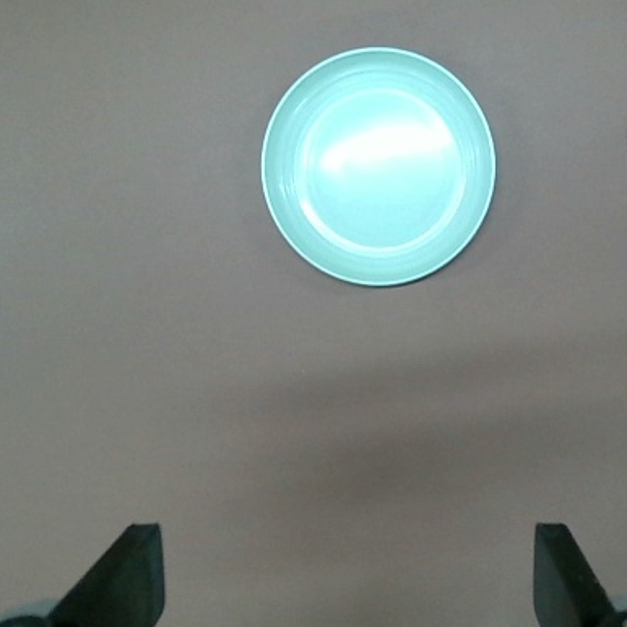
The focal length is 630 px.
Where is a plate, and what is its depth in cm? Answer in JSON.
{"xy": [379, 161], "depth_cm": 54.7}
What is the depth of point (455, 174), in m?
0.55
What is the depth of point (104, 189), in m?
0.56
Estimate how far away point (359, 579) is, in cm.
59.9
